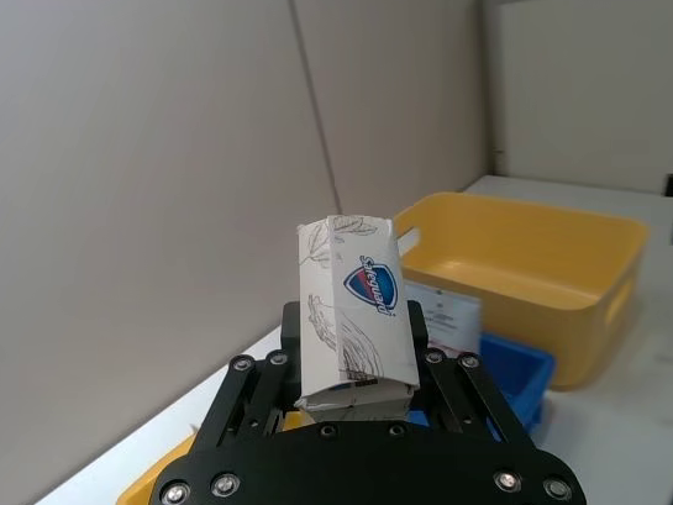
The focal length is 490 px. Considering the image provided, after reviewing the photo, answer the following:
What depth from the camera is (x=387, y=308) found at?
15.1 cm

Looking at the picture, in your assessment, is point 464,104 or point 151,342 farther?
point 464,104

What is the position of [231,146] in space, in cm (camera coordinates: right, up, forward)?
(-11.9, 12.1, 55.5)

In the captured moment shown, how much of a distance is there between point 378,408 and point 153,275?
17.06 inches

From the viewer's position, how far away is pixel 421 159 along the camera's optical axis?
804 mm

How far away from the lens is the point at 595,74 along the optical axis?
0.76 m

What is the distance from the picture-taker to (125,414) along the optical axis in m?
0.55

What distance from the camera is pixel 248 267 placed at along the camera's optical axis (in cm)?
62.4

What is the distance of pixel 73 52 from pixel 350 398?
0.42m

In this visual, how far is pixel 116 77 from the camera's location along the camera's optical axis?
1.472 feet

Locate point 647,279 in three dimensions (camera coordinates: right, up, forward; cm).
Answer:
(38.9, -3.4, 60.4)

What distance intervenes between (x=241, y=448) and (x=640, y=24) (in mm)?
822

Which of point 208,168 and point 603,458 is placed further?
point 208,168

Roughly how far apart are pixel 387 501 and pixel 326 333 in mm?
55

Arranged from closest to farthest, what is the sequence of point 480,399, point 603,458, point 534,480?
point 534,480, point 480,399, point 603,458

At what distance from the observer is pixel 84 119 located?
43.8cm

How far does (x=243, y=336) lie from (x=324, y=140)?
0.28 m

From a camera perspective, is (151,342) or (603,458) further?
(151,342)

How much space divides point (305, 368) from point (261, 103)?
483 mm

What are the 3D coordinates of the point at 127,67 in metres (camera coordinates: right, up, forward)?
(-0.194, 0.172, 0.453)

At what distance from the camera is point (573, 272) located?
1.915 ft

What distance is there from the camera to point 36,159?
0.41 m

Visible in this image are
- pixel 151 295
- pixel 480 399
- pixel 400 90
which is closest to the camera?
pixel 480 399
